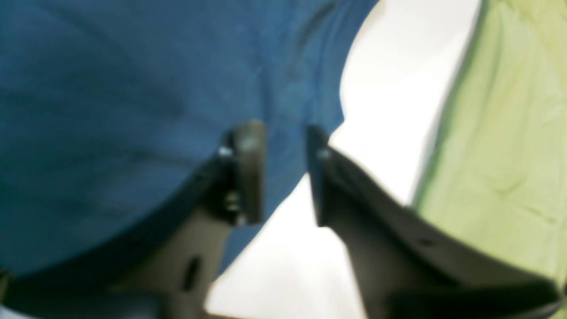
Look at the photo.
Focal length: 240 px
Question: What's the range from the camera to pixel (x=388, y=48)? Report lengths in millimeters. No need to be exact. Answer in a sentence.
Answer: The z-distance from the camera to pixel (x=388, y=48) is 237 mm.

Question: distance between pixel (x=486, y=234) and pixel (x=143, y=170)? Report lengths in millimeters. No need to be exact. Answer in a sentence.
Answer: distance from pixel (x=486, y=234) to pixel (x=143, y=170) is roughly 392 mm

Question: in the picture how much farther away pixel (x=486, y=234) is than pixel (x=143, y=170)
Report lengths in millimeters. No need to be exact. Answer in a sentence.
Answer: In this image, pixel (x=486, y=234) is behind pixel (x=143, y=170) by roughly 131 mm.

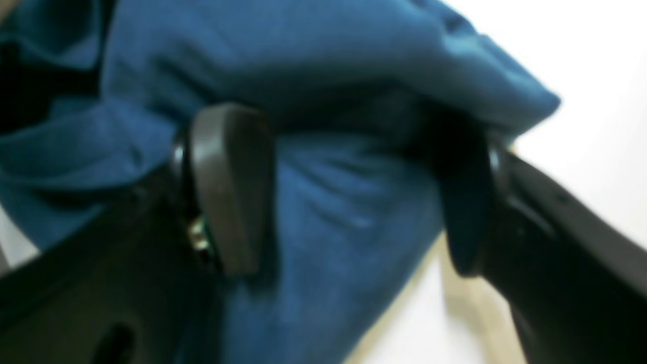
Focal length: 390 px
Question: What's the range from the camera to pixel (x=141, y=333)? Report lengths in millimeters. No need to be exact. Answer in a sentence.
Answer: The z-distance from the camera to pixel (x=141, y=333) is 78 mm.

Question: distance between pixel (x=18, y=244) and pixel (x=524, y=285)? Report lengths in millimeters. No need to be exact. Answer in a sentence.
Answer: distance from pixel (x=18, y=244) to pixel (x=524, y=285) is roughly 231 mm

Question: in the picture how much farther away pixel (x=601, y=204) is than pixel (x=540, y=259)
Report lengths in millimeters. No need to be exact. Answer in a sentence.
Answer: In this image, pixel (x=601, y=204) is behind pixel (x=540, y=259) by roughly 49 mm.

